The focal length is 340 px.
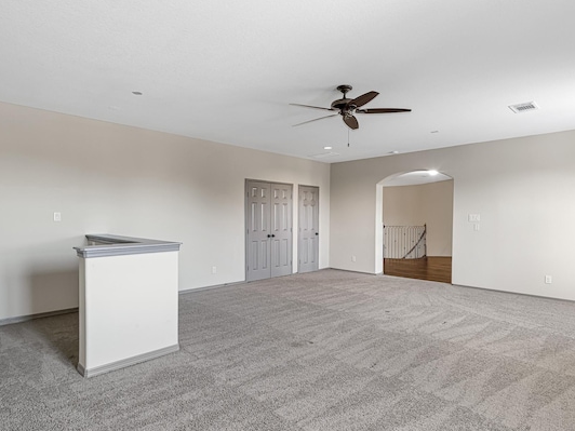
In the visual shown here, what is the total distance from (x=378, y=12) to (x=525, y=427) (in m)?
2.94

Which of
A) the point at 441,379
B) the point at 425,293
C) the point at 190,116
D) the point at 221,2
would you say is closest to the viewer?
the point at 221,2

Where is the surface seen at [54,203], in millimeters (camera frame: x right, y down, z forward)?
(-3181, -157, 4637)

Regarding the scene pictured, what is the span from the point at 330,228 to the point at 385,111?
547cm

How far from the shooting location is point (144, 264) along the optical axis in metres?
3.24

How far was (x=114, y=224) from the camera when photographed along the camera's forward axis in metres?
5.18

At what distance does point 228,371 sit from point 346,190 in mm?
6189

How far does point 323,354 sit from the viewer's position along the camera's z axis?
3325 mm

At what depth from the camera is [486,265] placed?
244 inches

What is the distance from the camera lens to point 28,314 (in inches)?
173

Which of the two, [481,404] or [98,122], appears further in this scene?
[98,122]

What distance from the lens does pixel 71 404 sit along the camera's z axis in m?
2.42

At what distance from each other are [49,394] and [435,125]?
551cm

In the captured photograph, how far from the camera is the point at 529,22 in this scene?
244cm

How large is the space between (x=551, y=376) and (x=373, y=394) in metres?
1.66

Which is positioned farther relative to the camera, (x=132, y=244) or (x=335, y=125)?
(x=335, y=125)

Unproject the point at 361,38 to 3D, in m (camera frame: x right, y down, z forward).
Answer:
(0.57, -1.37, 2.68)

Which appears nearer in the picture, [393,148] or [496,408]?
[496,408]

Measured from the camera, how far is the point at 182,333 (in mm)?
3937

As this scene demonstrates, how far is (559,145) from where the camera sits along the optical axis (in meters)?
5.48

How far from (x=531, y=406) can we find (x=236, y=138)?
537 centimetres

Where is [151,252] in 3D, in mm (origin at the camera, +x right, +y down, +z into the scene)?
(-1324, 362, 3298)

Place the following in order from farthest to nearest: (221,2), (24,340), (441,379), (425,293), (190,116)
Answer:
1. (425,293)
2. (190,116)
3. (24,340)
4. (441,379)
5. (221,2)
